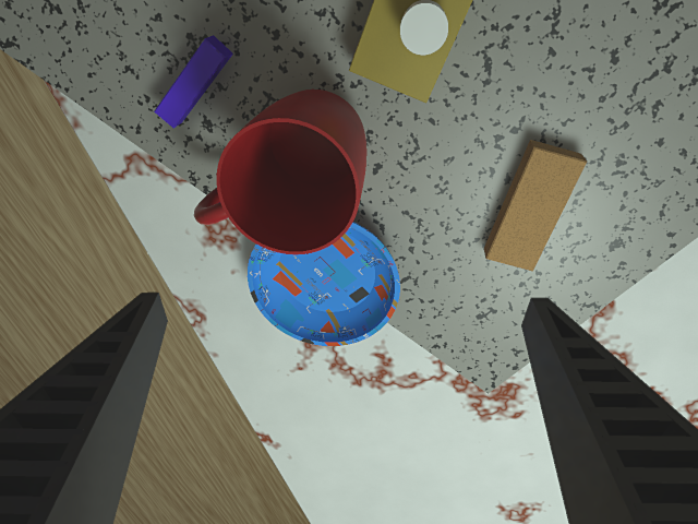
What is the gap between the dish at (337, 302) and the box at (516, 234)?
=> 5.9 centimeters
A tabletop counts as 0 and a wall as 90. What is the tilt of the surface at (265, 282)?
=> 47°
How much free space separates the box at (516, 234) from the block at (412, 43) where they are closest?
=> 7.0 centimeters
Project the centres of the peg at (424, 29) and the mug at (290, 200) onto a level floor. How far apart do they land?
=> 9.7 centimeters
